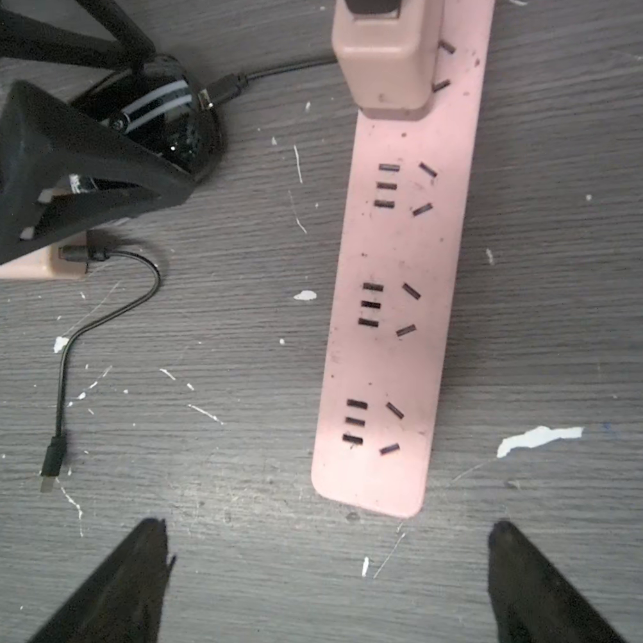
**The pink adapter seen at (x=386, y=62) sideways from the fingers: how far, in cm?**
1.1 centimetres right

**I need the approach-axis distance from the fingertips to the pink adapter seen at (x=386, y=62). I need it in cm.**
7.5 centimetres

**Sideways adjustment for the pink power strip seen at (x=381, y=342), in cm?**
1.3 centimetres right

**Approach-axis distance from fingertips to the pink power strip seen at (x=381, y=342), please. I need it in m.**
0.076 metres

